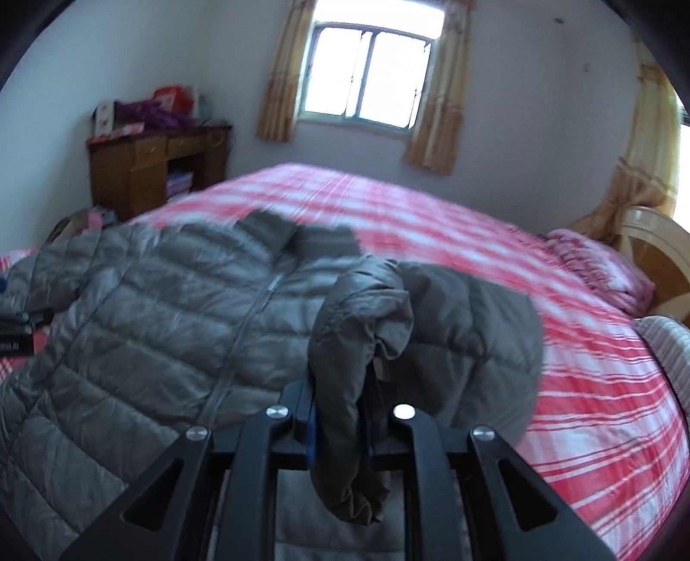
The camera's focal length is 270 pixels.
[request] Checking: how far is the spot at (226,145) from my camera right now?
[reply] Close to 1936 millimeters.
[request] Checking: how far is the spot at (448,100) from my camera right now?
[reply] Close to 1440 millimeters.
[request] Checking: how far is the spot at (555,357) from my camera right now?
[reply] Close to 304 millimeters.
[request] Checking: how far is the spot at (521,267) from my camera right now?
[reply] Close to 612 millimeters.
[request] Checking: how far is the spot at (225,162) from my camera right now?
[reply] Close to 2034 millimeters.
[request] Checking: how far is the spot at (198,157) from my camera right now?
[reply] Close to 1704 millimeters.
